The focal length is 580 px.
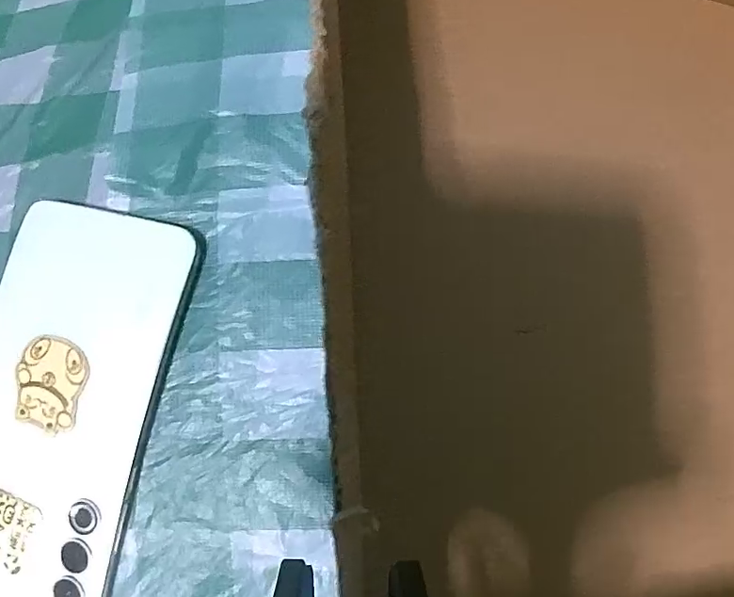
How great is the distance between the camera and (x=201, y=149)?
201 millimetres

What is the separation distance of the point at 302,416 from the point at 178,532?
58 mm

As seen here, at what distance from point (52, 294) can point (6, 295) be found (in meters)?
0.021

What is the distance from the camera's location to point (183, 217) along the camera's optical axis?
0.195 metres

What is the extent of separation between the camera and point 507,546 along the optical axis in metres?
0.173

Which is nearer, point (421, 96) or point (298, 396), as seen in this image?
point (298, 396)

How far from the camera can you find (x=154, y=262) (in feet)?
0.614

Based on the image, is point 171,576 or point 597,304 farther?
point 597,304

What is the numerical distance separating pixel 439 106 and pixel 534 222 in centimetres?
5.4

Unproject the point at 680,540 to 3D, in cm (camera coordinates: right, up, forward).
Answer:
(11.6, -8.1, 17.4)

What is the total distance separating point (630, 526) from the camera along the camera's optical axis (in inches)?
6.89

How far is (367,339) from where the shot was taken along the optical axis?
18.5 centimetres

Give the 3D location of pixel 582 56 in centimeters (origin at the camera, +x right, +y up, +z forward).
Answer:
(8.8, 10.4, 21.4)

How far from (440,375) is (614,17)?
180 millimetres

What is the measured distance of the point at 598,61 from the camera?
0.701ft

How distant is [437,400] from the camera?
182 mm

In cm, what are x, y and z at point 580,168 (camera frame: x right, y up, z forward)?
(7.8, 5.1, 20.2)

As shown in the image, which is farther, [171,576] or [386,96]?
[386,96]

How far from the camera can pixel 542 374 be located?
18.5 centimetres

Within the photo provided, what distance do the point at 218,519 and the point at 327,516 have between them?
1.42 inches

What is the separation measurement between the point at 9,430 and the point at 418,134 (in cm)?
18.0
